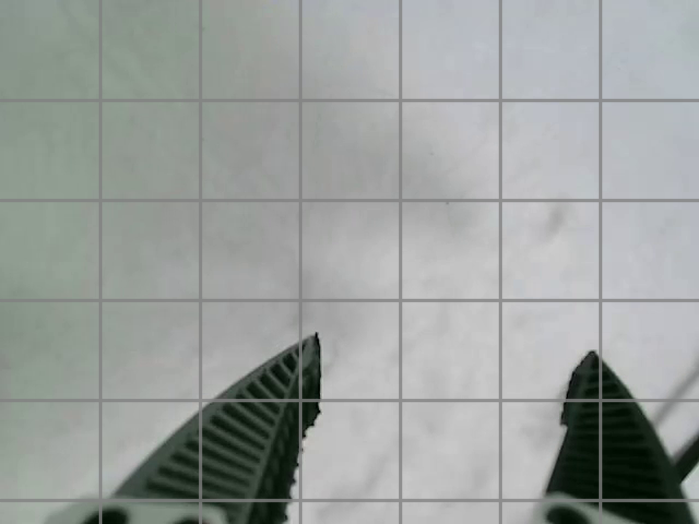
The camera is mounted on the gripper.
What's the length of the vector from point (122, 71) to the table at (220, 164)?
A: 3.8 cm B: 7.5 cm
A
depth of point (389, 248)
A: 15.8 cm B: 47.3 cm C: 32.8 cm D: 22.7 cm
A
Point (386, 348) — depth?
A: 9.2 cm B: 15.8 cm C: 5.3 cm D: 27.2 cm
B
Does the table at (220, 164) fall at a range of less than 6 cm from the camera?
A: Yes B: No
B
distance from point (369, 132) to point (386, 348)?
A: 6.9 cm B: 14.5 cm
A
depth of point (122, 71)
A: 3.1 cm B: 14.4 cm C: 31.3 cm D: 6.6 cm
B
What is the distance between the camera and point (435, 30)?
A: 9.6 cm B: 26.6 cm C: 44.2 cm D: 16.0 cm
D
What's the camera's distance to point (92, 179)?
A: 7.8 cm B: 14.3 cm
B
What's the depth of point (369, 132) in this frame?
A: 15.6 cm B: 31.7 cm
A
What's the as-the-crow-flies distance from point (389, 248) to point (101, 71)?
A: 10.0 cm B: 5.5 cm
A
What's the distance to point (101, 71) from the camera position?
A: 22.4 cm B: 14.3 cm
B
